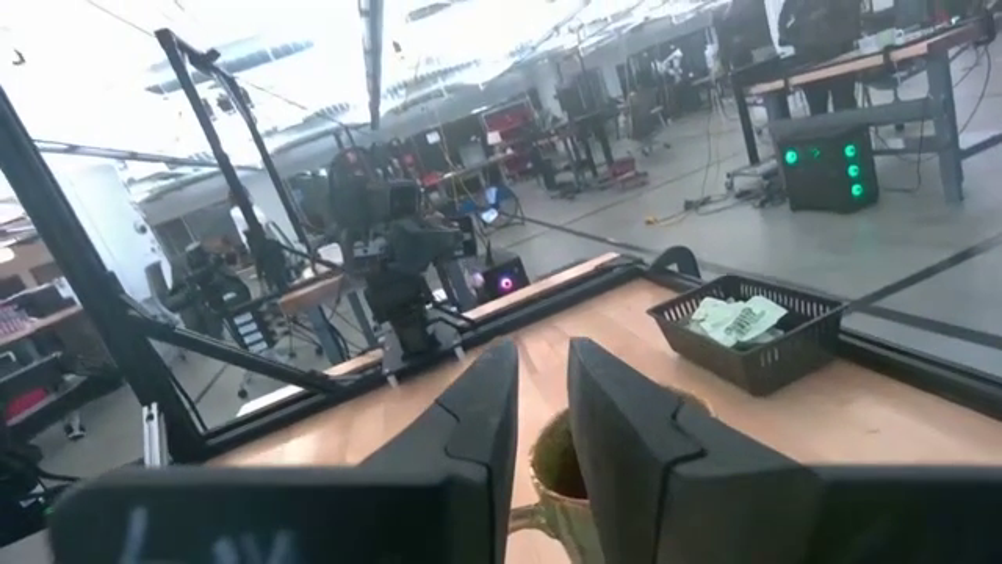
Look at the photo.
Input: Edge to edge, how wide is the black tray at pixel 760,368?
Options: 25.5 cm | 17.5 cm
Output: 17.5 cm
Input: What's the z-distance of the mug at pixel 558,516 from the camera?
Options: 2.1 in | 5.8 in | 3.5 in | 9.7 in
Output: 9.7 in
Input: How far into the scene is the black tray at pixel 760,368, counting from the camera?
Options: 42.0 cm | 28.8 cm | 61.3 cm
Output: 42.0 cm
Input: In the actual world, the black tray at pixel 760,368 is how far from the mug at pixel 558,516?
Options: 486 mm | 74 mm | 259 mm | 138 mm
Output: 259 mm
